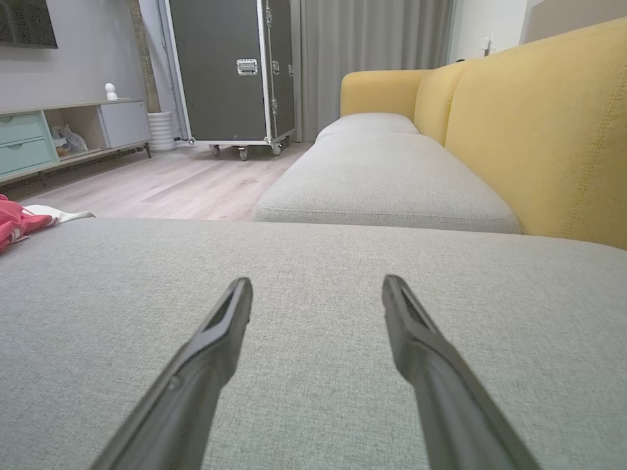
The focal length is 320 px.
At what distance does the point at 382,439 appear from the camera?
17.4 centimetres

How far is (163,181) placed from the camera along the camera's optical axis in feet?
7.362

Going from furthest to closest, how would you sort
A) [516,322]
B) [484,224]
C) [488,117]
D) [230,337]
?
[488,117] → [484,224] → [516,322] → [230,337]

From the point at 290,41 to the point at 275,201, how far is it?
3047mm

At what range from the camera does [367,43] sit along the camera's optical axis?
3.355 m

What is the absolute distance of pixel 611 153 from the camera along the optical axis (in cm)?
49.8

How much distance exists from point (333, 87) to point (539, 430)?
3768 millimetres

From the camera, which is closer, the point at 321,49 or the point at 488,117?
the point at 488,117

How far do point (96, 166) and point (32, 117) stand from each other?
78.7cm

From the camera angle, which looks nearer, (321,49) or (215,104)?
(215,104)

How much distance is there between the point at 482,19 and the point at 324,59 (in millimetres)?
1666

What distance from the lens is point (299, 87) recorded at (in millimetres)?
3582

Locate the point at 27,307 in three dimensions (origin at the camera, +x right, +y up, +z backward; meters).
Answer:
(-0.267, -0.067, -0.287)

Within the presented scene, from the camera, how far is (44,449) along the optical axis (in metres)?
0.172

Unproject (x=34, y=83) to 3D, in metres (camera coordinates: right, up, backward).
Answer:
(-1.975, 1.077, -2.274)

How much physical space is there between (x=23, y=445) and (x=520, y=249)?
49.6 cm

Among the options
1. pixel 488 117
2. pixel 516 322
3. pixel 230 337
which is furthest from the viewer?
pixel 488 117

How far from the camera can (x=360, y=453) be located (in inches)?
6.63

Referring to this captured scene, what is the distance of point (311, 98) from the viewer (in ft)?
11.879

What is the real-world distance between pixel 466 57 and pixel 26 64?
316.1 centimetres

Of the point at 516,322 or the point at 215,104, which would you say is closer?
the point at 516,322

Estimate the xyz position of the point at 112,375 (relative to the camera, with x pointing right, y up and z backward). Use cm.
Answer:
(-14.1, -9.8, -21.6)

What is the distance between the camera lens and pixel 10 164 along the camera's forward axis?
1.818 m
